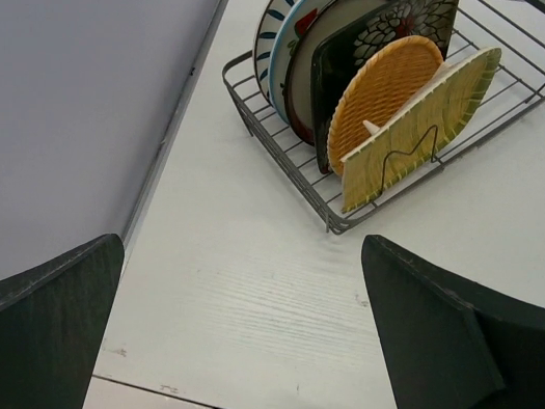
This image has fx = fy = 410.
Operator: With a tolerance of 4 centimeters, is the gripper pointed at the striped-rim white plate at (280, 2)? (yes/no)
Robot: no
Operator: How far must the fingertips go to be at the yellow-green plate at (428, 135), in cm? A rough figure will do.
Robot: roughly 36 centimeters
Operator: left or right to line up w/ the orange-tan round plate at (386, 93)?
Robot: right
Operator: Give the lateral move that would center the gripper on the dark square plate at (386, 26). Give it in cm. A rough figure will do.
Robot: right: 14 centimeters
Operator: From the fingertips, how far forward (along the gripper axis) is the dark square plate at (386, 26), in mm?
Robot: roughly 311 millimeters
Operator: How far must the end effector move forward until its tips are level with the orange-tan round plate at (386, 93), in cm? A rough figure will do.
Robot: roughly 29 centimeters
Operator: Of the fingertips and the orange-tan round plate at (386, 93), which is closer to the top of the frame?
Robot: the orange-tan round plate at (386, 93)
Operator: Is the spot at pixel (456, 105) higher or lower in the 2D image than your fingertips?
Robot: higher
